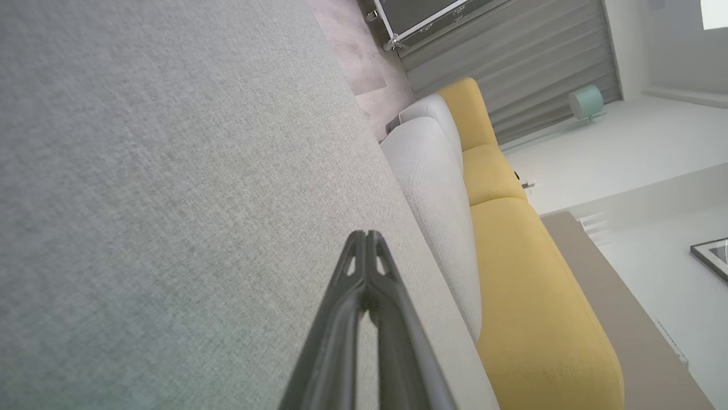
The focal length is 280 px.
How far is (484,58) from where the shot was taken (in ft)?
10.020

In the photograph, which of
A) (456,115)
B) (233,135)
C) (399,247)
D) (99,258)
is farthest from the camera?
(456,115)

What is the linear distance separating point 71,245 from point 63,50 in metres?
0.079

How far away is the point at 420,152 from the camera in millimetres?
884

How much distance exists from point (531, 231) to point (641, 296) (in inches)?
27.48

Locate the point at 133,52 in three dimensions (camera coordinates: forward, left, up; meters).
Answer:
(0.126, 0.109, 0.078)

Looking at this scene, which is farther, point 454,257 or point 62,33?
point 454,257

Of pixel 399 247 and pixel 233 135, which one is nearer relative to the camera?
pixel 233 135

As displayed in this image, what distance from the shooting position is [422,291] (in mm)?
343

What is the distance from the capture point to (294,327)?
0.523 feet

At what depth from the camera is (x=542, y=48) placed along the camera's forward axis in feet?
9.453

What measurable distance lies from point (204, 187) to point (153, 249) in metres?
0.039

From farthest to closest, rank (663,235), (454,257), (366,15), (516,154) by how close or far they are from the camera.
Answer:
1. (516,154)
2. (366,15)
3. (663,235)
4. (454,257)

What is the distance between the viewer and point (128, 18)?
5.05 inches

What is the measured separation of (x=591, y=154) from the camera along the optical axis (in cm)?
219.5

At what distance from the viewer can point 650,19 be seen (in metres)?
2.435

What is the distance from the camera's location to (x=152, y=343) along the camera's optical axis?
10.3 centimetres

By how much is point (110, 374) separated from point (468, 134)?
113.67 inches

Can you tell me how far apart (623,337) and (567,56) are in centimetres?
314.0

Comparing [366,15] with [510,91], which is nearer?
[366,15]

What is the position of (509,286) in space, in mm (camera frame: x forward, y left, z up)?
(998, -527, -252)

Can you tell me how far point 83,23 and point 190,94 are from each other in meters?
0.048

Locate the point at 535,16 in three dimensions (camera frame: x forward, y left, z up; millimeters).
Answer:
(2770, -1768, 2071)
